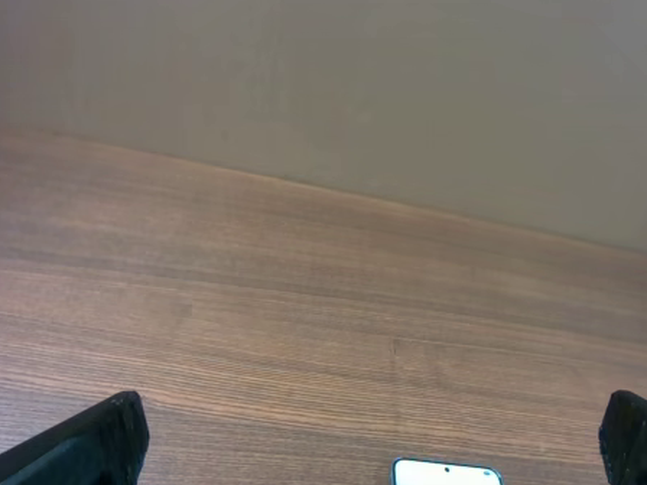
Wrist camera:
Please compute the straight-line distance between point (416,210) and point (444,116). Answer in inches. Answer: ~4.9 in.
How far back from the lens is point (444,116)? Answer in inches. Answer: ~22.5 in.
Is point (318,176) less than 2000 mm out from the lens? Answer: Yes.
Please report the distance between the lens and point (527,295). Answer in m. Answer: ~0.481 m.
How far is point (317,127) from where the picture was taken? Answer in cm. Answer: ~58.9 cm.
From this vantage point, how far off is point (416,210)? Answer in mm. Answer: ~615 mm.
